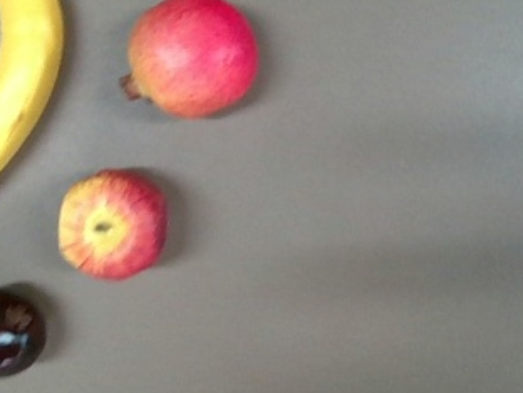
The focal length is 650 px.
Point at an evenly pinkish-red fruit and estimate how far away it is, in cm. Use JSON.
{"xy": [191, 47], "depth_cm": 37.2}
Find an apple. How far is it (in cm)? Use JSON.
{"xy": [114, 214], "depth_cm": 39.4}
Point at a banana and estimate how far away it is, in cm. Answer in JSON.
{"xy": [14, 98], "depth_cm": 40.9}
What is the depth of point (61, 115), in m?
0.449
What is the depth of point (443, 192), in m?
0.455
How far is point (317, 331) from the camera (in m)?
0.471
